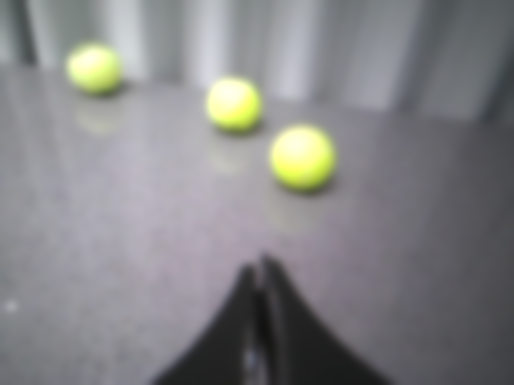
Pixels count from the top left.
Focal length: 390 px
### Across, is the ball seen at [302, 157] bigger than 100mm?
no

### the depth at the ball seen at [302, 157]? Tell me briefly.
The ball seen at [302, 157] lies at roughly 391mm from the camera.

